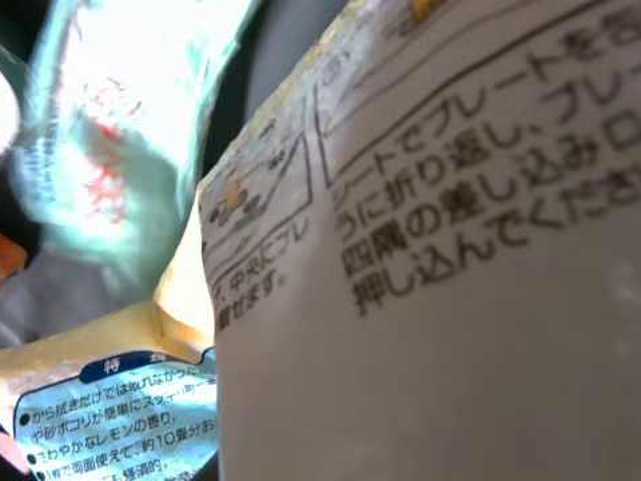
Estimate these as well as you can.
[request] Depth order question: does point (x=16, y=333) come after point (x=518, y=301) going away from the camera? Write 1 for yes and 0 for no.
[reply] 1
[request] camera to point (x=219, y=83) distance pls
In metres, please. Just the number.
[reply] 0.159
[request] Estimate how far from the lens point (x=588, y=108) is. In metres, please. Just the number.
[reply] 0.050
